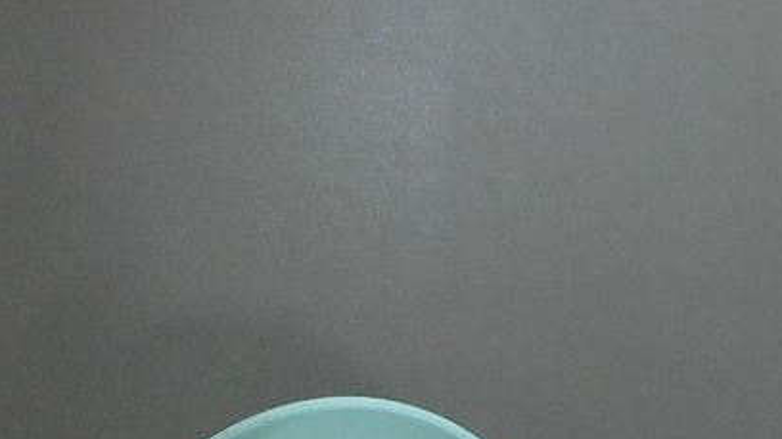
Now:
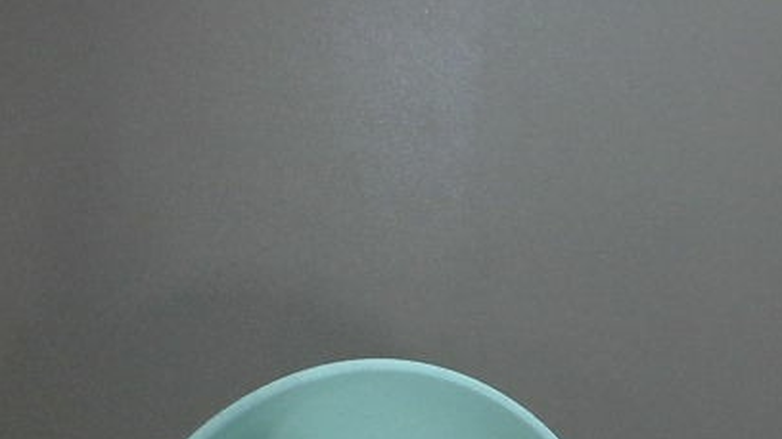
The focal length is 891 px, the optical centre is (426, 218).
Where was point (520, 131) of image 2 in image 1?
[489, 165]
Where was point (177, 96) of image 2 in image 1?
[155, 135]
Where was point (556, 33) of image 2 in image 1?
[526, 69]
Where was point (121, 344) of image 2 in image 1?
[99, 376]
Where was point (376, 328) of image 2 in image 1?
[347, 359]
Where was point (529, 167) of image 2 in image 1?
[498, 201]
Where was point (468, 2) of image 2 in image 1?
[440, 40]
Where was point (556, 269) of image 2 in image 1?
[522, 299]
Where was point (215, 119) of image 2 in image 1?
[193, 157]
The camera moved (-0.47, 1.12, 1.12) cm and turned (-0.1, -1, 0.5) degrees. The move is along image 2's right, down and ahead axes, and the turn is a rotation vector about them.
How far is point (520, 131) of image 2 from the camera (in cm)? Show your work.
Same point in image 1: (489, 165)
Lens distortion: small
With the camera's turn undone = (489, 165) rotated by (0.1, 1, -0.5) degrees = (504, 163)
Disparity in y = 163 - 131 = 32 px
Pixels from centre = 163 - 218 = -55 px
Depth = (focal length × move down - pixels from centre × move ahead) / disparity = (891 × 1.12 - (-55) × 1.12) / 32 = (997.92 - (-61.6)) / 32 = 1059.52 / 32 = 33.1 cm
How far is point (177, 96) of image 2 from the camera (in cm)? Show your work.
Same point in image 1: (155, 135)
Lens distortion: small
With the camera's turn undone = (155, 135) rotated by (0.1, 1, -0.5) degrees = (171, 136)
Disparity in y = 136 - 96 = 40 px
Pixels from centre = 136 - 218 = -82 px
Depth = (focal length × move down - pixels from centre × move ahead) / disparity = (891 × 1.12 - (-82) × 1.12) / 40 = (997.92 - (-91.84)) / 40 = 1089.76 / 40 = 27.2 cm
